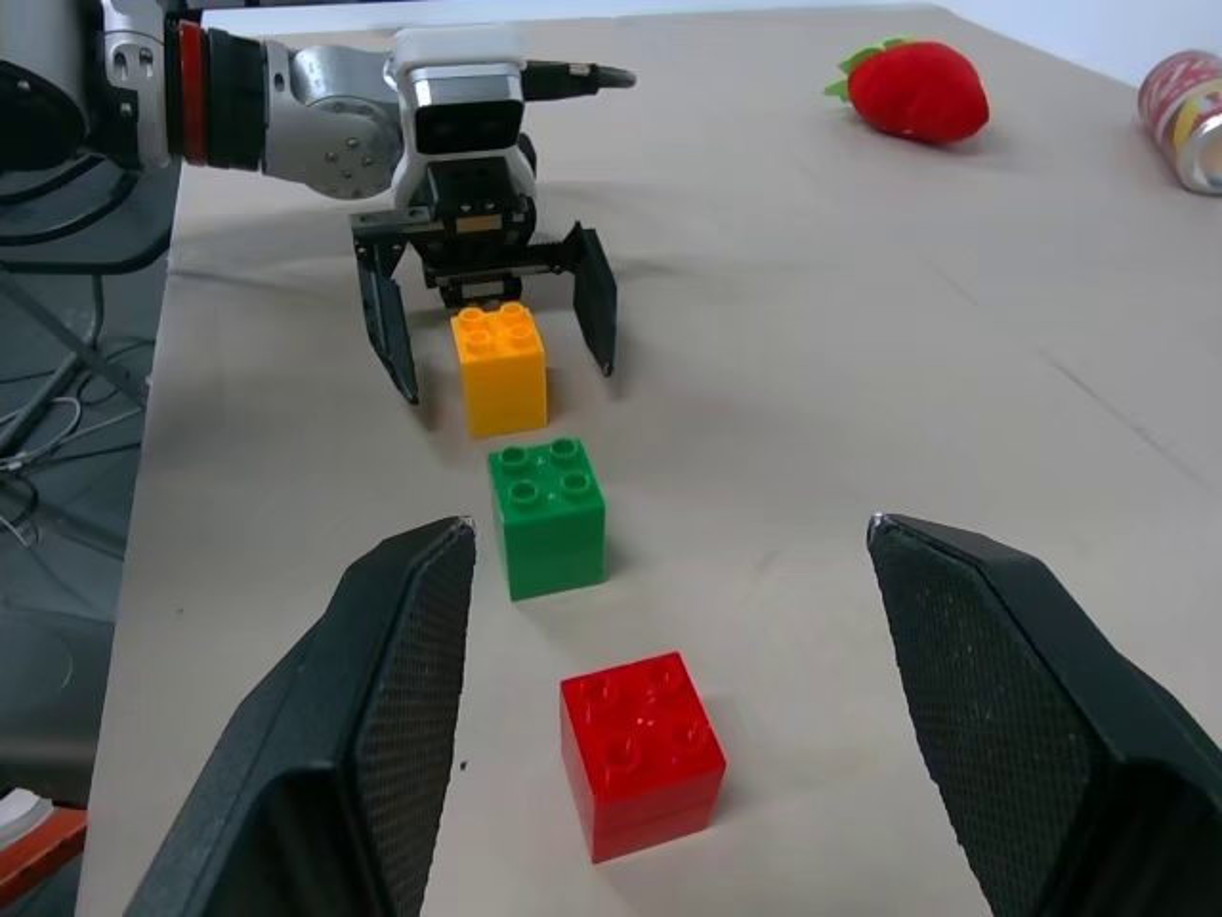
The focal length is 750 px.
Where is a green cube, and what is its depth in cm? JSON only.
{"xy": [545, 486], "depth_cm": 22.9}
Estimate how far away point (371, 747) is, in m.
0.063
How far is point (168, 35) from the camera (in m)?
0.290
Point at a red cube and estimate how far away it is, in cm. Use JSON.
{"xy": [638, 744], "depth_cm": 17.0}
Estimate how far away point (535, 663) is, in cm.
22.3
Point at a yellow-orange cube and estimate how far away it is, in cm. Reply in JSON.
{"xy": [499, 344], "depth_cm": 27.7}
